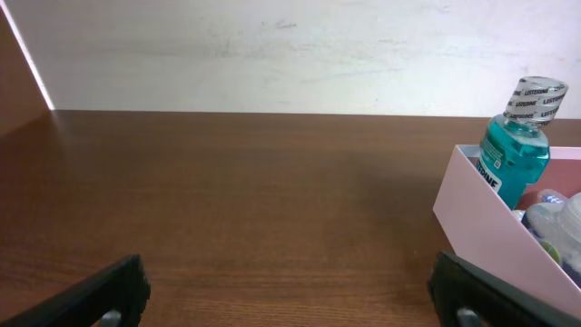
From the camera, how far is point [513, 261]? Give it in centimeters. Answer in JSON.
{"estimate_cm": 22.4}
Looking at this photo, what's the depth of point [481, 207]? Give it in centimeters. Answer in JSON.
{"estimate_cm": 26.7}
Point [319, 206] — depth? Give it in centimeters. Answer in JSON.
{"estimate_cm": 37.4}
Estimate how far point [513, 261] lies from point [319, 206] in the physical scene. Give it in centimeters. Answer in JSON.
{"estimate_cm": 20.3}
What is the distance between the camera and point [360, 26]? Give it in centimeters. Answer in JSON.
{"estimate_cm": 52.4}
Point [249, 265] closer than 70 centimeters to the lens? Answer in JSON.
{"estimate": true}
